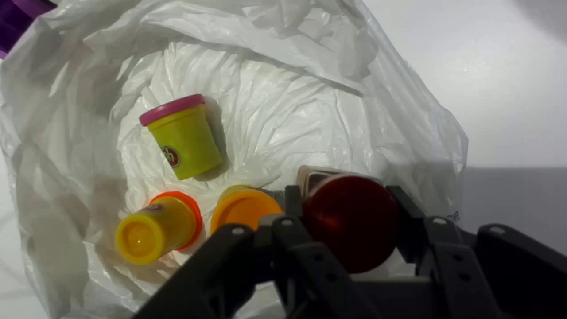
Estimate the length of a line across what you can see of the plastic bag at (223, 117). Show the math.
Actual span: about 25.7 cm
Edge pixels: (11, 185), (403, 61)
Span in pixels = sqrt((403 - 11)^2 + (185 - 61)^2) = 411 px
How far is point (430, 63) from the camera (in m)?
0.248
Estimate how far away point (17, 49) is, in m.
0.206
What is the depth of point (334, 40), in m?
0.219
